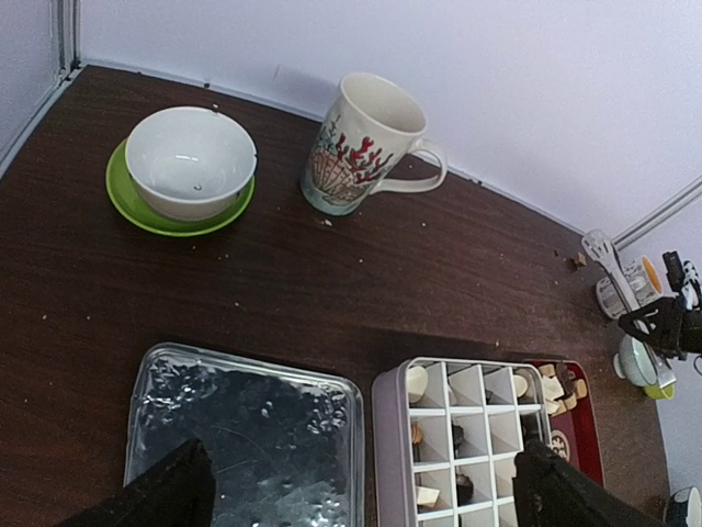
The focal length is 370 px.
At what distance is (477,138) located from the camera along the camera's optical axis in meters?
0.557

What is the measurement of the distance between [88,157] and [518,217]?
644 millimetres

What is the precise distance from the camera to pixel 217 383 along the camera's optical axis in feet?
0.880

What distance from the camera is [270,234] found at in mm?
360

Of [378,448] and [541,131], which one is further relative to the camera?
[541,131]

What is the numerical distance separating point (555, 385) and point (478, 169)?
388 millimetres

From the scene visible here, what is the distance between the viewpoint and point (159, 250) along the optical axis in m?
0.297

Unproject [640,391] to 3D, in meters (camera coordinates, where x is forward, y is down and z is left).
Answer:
(0.568, 0.235, -0.560)

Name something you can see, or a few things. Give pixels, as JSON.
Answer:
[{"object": "clear lid", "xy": [242, 429]}]

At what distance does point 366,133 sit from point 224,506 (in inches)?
12.68

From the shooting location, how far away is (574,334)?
0.528 meters

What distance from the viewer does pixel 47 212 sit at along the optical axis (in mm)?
255

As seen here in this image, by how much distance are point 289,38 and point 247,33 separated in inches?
2.19

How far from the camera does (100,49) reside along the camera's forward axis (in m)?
0.363

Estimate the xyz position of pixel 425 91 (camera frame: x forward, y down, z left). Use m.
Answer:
(0.484, -0.263, -0.093)

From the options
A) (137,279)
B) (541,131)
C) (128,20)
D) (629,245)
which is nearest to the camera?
(137,279)

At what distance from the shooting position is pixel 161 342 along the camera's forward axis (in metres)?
0.263

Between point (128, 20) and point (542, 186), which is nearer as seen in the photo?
point (128, 20)
